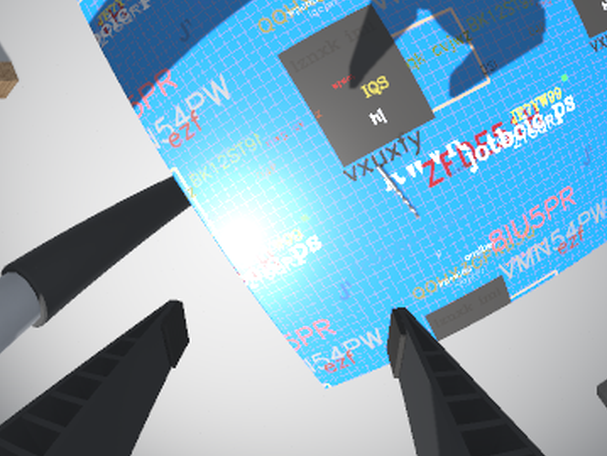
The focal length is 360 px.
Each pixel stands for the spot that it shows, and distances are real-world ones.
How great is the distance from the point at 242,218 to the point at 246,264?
43mm

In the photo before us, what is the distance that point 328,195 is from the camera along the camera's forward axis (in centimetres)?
29.2

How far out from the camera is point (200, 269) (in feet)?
4.449

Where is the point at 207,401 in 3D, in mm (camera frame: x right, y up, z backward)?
(-491, -875, -1615)

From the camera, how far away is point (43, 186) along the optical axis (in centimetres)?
130.5

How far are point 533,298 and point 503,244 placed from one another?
4.277 feet

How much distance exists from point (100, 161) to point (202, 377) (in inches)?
42.23

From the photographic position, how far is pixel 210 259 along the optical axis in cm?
133.7

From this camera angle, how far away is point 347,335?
337 mm

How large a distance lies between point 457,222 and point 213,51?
0.825 ft

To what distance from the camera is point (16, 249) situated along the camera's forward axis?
4.720ft

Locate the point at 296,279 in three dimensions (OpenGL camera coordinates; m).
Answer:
(-0.006, -0.047, -0.321)

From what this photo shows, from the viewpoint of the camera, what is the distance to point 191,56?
0.262 metres

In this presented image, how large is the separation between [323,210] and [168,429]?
6.707ft

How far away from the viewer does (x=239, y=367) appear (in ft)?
4.955

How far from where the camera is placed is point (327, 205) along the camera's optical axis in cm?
29.5

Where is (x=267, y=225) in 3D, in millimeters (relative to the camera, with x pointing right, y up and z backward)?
(-31, 2, -306)
